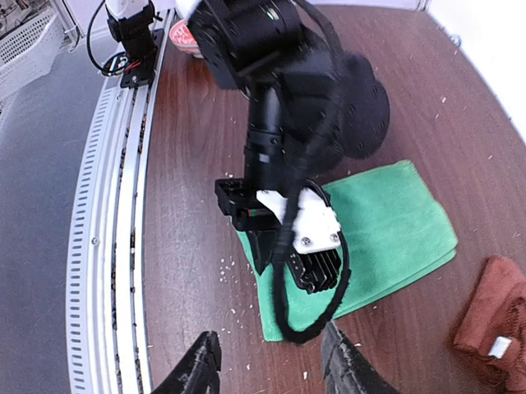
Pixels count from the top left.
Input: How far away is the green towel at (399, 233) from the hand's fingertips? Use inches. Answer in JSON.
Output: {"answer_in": 11.3}
